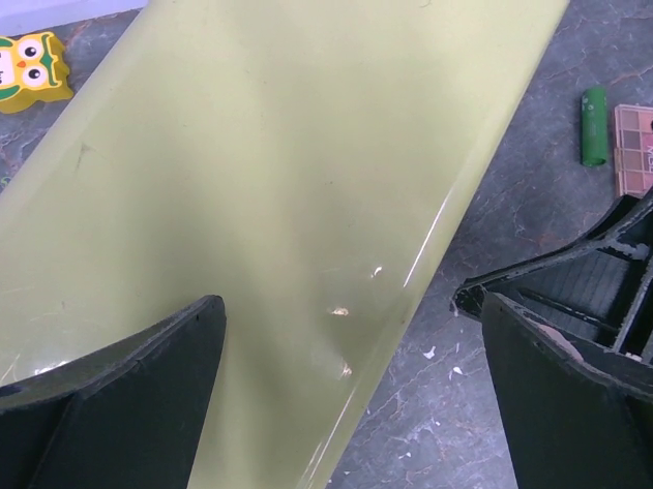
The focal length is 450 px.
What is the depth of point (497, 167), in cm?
38.0
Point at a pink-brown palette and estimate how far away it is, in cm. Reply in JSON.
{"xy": [640, 150], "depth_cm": 39.0}
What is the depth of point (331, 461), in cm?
15.9
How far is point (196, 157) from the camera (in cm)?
15.6
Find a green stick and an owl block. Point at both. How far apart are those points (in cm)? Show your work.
Green stick: pixel (592, 126), depth ≈ 38.0 cm
Owl block: pixel (16, 67), depth ≈ 33.4 cm
Difference in the image plane ≈ 46.0 cm
Depth difference = 38.0 − 33.4 = 4.6 cm
Straight-line distance = √(difference in the image plane² + depth difference²) = √(46.0² + 4.6²) = 46.2 cm
